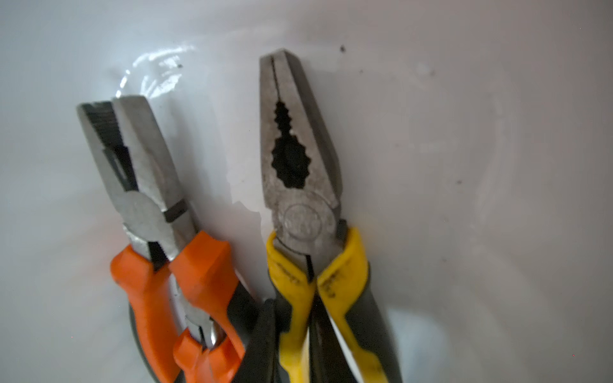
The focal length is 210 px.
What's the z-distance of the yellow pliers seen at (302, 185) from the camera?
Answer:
Roughly 6.3 centimetres.
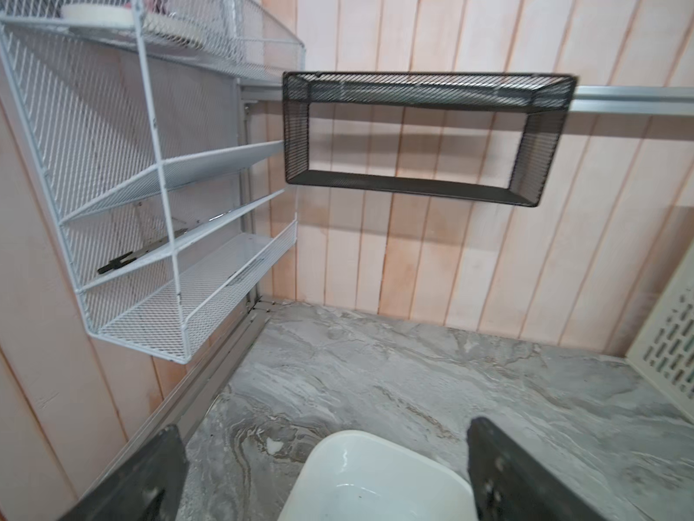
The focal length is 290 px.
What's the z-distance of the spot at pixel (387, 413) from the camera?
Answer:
Roughly 39.3 centimetres.
